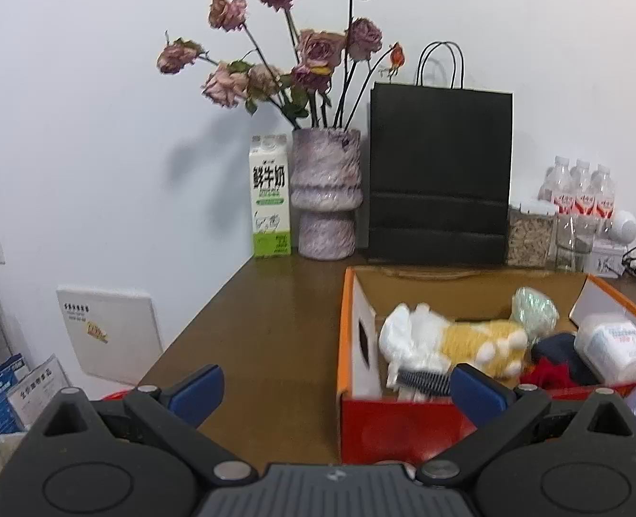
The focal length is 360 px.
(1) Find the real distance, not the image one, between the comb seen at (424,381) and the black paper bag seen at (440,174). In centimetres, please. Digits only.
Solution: 46.3
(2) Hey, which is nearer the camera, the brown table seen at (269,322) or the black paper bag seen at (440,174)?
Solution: brown table
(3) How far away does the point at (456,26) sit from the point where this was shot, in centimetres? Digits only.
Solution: 58.1
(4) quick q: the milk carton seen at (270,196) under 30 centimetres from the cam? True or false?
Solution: false
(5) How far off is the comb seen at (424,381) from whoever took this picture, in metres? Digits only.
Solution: 0.211
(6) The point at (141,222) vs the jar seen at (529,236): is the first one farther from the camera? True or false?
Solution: true
